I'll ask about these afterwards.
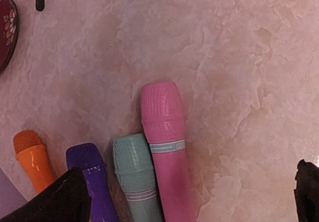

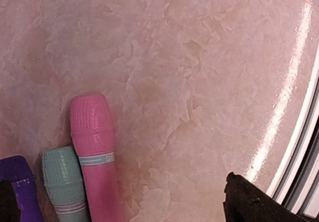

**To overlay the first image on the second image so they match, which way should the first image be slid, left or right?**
left

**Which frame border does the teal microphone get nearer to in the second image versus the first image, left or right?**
left

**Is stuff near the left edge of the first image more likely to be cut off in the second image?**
yes

